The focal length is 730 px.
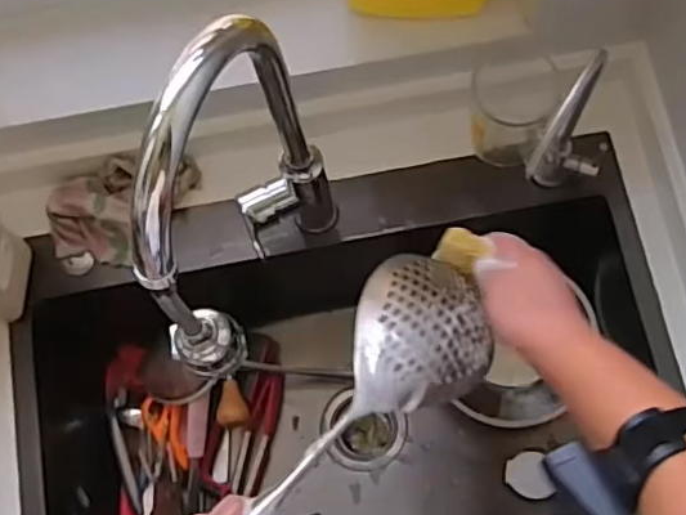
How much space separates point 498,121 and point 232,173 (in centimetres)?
31.2

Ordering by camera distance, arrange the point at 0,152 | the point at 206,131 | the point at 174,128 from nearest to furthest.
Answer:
the point at 174,128 < the point at 206,131 < the point at 0,152

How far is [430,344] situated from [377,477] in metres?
0.415

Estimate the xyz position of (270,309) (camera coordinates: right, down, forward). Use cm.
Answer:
(-9.2, 7.0, 96.7)

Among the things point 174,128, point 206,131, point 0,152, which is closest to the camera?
point 174,128

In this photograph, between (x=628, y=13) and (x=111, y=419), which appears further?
(x=111, y=419)

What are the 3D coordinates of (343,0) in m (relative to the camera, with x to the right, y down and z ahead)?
(0.003, -0.269, 0.799)

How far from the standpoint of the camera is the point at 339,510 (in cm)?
91.9

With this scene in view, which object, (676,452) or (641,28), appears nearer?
(676,452)

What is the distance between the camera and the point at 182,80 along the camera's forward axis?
1.409 ft

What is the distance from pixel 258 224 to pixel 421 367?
242 mm

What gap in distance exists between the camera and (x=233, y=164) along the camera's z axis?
2.825ft

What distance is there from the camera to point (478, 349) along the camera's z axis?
2.000 feet

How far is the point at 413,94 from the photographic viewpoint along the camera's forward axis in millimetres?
825

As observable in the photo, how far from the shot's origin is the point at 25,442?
763mm

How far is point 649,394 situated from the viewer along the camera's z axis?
1.525ft

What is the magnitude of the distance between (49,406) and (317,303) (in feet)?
1.165

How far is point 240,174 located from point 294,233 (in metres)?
0.097

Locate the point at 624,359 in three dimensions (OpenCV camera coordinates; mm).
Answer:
(198, 72, 493)

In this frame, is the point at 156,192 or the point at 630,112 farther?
the point at 630,112

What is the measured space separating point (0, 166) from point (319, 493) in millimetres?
546

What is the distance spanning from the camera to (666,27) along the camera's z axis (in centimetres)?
75.5

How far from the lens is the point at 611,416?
469mm
